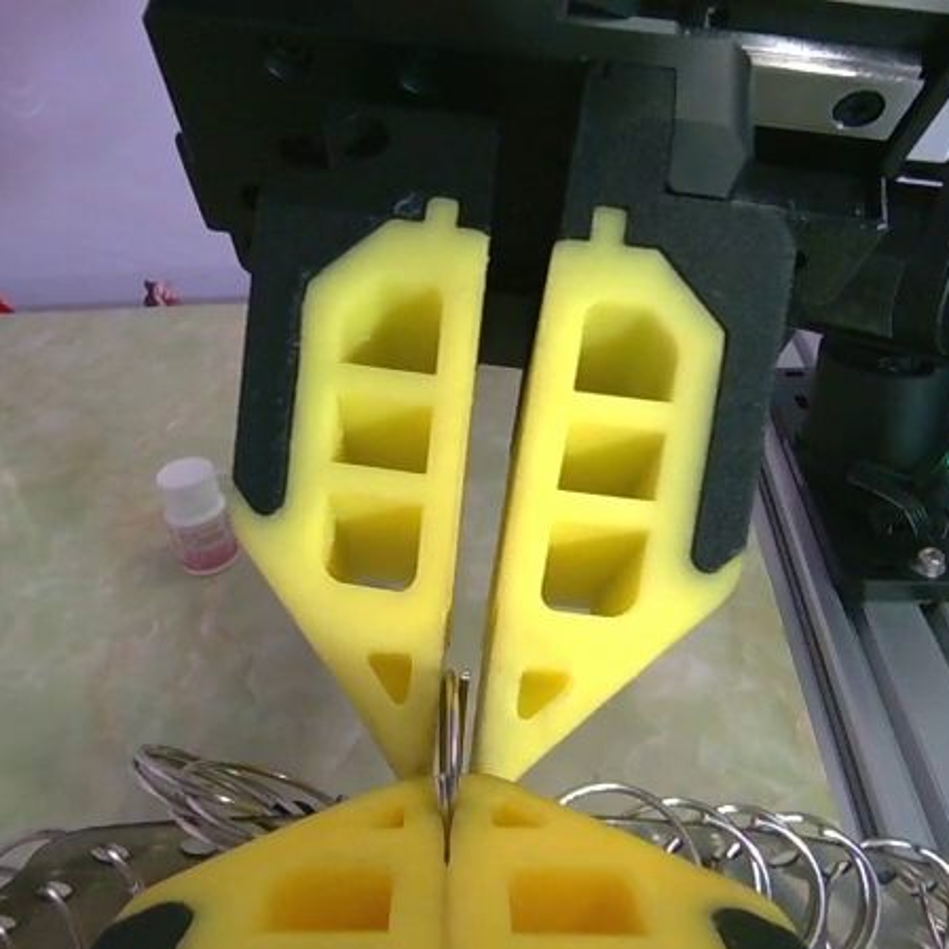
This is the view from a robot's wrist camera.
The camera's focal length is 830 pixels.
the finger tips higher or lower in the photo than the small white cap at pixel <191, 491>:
lower
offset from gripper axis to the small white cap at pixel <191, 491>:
left 11.7 centimeters / down 10.4 centimeters
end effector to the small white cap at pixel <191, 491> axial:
25.8 centimeters
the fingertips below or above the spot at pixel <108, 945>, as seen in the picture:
above
